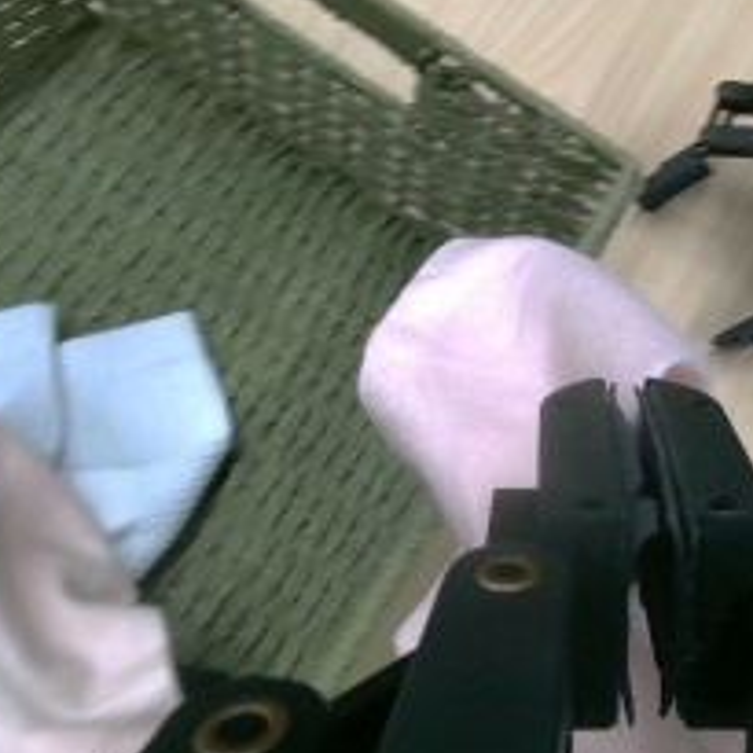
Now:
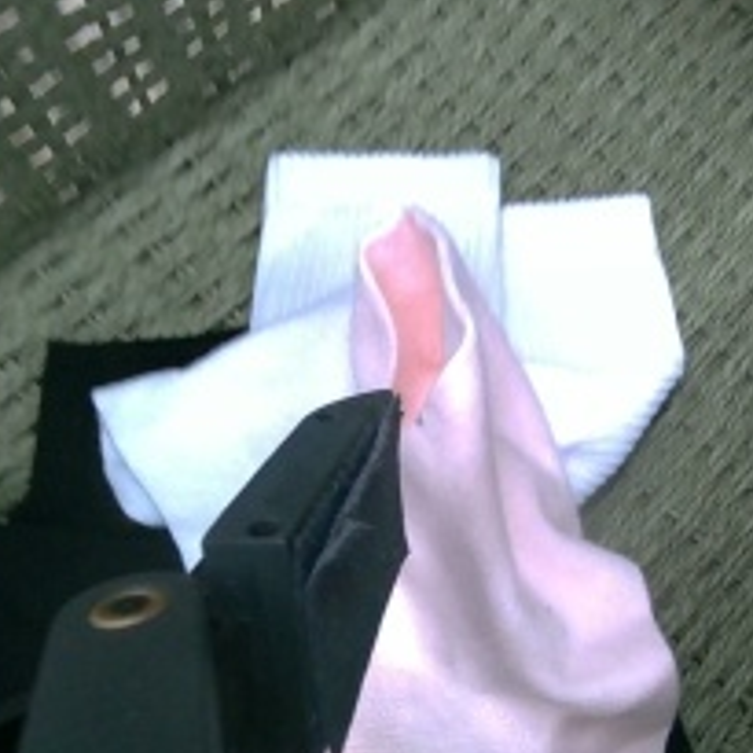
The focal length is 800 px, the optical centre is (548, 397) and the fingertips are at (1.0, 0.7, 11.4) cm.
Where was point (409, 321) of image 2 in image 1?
out of view
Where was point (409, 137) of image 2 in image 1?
out of view
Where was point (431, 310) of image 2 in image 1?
out of view
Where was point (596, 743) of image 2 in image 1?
[130, 742]
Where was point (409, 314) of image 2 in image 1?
out of view
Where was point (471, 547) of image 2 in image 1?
out of view
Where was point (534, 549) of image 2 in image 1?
[58, 620]
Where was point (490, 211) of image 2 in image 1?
[43, 352]
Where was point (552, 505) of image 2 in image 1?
[87, 581]
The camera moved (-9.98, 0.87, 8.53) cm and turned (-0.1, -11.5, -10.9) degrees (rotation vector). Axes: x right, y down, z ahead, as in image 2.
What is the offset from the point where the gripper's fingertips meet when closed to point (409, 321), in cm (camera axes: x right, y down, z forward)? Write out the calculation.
Same point in image 1: out of view, so can't triangulate
Estimated depth ≈ 17.2 cm
Right of the camera = (x − centre x) × depth ÷ focal length = (409 − 548) × 17.2 ÷ 800 = -3.0 cm
Down from the camera = (y − centre y) × depth ÷ focal length = (321 − 397) × 17.2 ÷ 800 = -1.6 cm
From the fingertips = (right, down, depth) − fingertips = (-3.0, -1.6, 17.2) − (1.0, 0.7, 11.4) = (-4.0, -2.3, 5.8) cm
If I closed now, would that point be between the fingertips? no
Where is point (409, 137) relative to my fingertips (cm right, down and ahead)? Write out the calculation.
Same point in image 1: out of view, so can't triangulate
Estimated depth ≈ 25.7 cm
Right of the camera = (x − centre x) × depth ÷ focal length = (409 − 548) × 25.7 ÷ 800 = -4.5 cm
Down from the camera = (y − centre y) × depth ÷ focal length = (137 − 397) × 25.7 ÷ 800 = -8.4 cm
From the fingertips = (right, down, depth) − fingertips = (-4.5, -8.4, 25.7) − (1.0, 0.7, 11.4) = (-5.5, -9.1, 14.3) cm
If I closed now, would that point be between the fingertips? no
